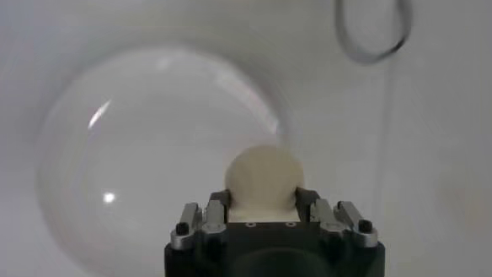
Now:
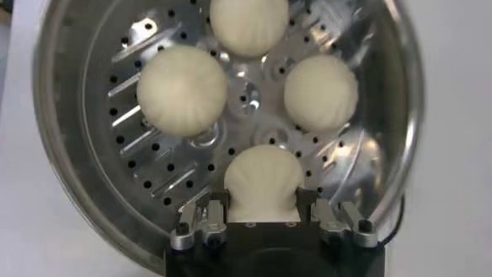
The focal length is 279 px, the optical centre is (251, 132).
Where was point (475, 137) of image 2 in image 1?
out of view
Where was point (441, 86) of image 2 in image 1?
out of view
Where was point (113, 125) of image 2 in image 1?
out of view
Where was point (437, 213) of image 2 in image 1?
[436, 56]
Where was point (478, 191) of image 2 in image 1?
[474, 43]
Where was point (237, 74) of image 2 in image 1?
out of view
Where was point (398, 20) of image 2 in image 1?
out of view
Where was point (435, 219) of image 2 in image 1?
[434, 61]
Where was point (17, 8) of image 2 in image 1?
out of view
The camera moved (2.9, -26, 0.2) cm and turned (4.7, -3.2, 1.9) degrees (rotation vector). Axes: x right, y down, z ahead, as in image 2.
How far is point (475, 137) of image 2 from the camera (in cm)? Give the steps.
Same point in image 1: out of view, so can't triangulate
Depth by eye ≈ 53.5 cm
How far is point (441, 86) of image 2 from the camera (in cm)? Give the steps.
Same point in image 1: out of view, so can't triangulate
Depth by eye ≈ 51.9 cm
